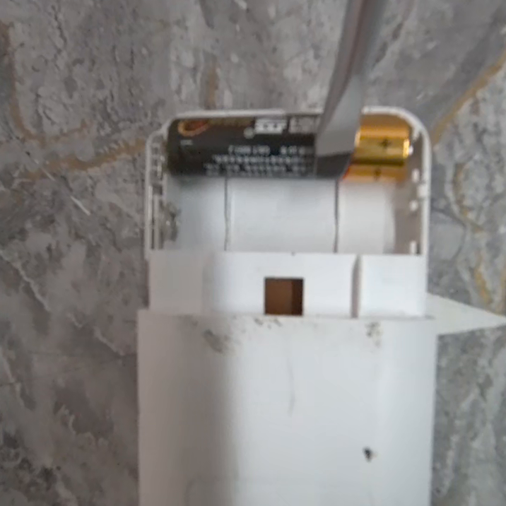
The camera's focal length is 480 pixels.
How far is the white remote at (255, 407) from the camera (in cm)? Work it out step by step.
Physical size ≈ 5.5 cm
Edge pixels: (138, 407), (434, 407)
Apparent size = 434 - 138 = 296 px
Distance = focal length × physical size / apparent size = 480 × 5.5 / 296 = 8.9 cm
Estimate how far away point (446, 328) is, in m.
0.093
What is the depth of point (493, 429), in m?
0.093
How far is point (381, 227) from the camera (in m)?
0.091
